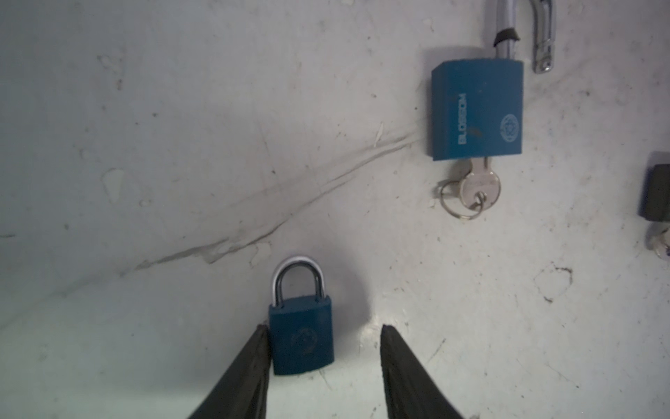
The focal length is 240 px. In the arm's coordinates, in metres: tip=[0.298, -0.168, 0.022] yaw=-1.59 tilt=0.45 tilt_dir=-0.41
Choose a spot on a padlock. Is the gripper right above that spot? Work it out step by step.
Padlock: pixel (301, 316)
Going straight down, the gripper lands at: (327, 342)
Offset right in the picture ≈ -0.010 m
Offset up in the picture ≈ 0.013 m
Picture right, in the arm's axes = (cos(yaw), sin(yaw)) = (cos(-1.59), sin(-1.59)) = (-0.019, -1.000)
Picture up, in the arm's axes = (-sin(yaw), cos(yaw)) = (1.000, -0.019)
Move = offset right × picture right + offset up × picture up = -0.010 × (-0.019, -1.000) + 0.013 × (1.000, -0.019) = (0.013, 0.010) m
New position = tip + move = (0.298, -0.168) + (0.013, 0.010) = (0.311, -0.158) m
Distance to move = √(0.013² + 0.010²) = 0.016 m
Lined up (within 0.02 m)? 0.016 < 0.02, so yes
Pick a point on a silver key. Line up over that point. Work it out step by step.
Silver key: pixel (480, 181)
Going straight down, the gripper lands at: (327, 342)
Offset right in the picture ≈ 0.067 m
Offset up in the picture ≈ 0.061 m
Picture right, in the arm's axes = (cos(yaw), sin(yaw)) = (cos(-1.59), sin(-1.59)) = (-0.019, -1.000)
Picture up, in the arm's axes = (-sin(yaw), cos(yaw)) = (1.000, -0.019)
Move = offset right × picture right + offset up × picture up = 0.067 × (-0.019, -1.000) + 0.061 × (1.000, -0.019) = (0.060, -0.068) m
New position = tip + move = (0.298, -0.168) + (0.060, -0.068) = (0.358, -0.236) m
Distance to move = √(0.060² + (-0.068)²) = 0.091 m
Lined up to begin with (within 0.02 m)? 0.091 ≥ 0.02, so no
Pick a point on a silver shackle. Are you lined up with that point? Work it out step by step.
Silver shackle: pixel (296, 261)
Going straight down, the gripper lands at: (327, 342)
Offset right in the picture ≈ -0.012 m
Offset up in the picture ≈ 0.030 m
Picture right, in the arm's axes = (cos(yaw), sin(yaw)) = (cos(-1.59), sin(-1.59)) = (-0.019, -1.000)
Picture up, in the arm's axes = (-sin(yaw), cos(yaw)) = (1.000, -0.019)
Move = offset right × picture right + offset up × picture up = -0.012 × (-0.019, -1.000) + 0.030 × (1.000, -0.019) = (0.030, 0.011) m
New position = tip + move = (0.298, -0.168) + (0.030, 0.011) = (0.328, -0.157) m
Distance to move = √(0.030² + 0.011²) = 0.032 m
Lined up (within 0.02 m)? 0.032 ≥ 0.02, so no
